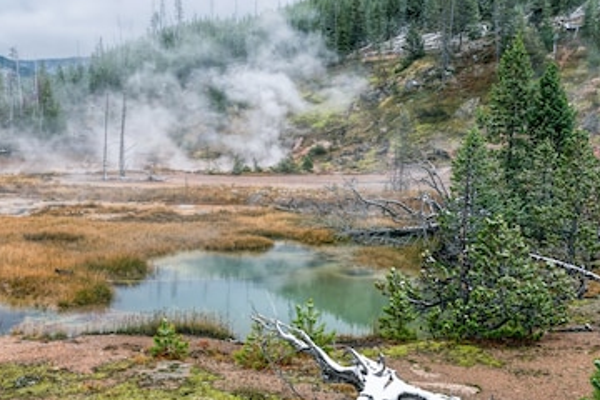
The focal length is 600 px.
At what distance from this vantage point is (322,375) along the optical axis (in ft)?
32.4

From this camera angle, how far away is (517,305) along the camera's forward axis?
533 inches

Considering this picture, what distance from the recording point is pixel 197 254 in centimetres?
2679

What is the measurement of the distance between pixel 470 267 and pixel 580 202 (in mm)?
7246

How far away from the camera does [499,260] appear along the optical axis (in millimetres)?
13900

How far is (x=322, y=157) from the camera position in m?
74.5

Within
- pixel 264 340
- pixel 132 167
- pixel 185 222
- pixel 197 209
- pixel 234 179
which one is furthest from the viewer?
pixel 132 167

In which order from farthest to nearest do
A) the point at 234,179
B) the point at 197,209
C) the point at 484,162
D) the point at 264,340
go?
the point at 234,179
the point at 197,209
the point at 484,162
the point at 264,340

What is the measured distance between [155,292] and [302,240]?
12885mm

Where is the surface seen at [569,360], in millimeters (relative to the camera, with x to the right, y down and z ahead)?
(5095, 3109, 12036)

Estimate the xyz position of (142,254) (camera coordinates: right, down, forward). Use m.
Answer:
(-6.56, 2.25, 24.18)

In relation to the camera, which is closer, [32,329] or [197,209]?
[32,329]

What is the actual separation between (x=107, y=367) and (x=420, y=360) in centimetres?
606

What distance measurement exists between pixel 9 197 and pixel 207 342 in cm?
3648

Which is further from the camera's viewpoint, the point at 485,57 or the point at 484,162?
the point at 485,57

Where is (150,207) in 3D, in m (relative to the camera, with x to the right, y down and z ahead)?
(-10.47, 0.52, 40.98)

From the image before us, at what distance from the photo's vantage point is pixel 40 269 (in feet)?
63.0

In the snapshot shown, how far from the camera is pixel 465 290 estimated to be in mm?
14687

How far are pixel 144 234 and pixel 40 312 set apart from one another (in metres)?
12.8

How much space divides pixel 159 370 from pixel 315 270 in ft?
48.6

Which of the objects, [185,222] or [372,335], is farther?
[185,222]

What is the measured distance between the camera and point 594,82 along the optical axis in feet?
217

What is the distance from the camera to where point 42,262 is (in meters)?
19.9
